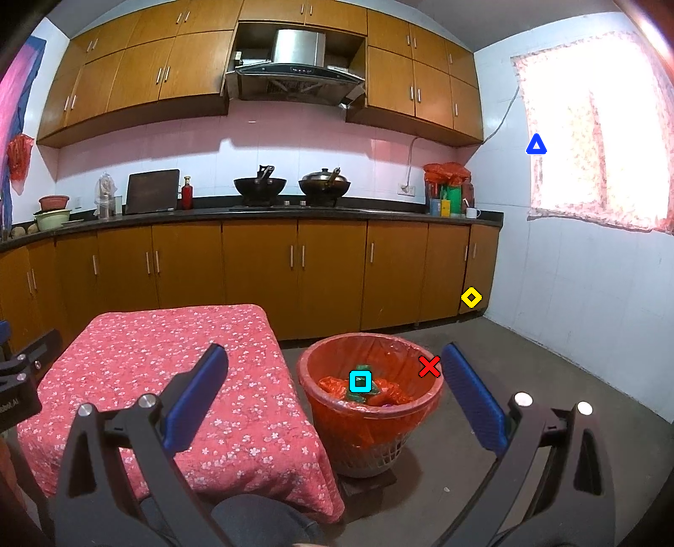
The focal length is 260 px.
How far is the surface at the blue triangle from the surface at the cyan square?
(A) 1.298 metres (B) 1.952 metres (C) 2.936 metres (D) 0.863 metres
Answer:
B
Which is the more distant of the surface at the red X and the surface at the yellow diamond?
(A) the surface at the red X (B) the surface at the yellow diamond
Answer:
B
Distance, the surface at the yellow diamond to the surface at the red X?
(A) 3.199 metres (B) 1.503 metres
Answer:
B
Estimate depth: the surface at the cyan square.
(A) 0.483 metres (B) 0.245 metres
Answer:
A
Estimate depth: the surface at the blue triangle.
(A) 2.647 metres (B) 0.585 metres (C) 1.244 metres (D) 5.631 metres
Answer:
C
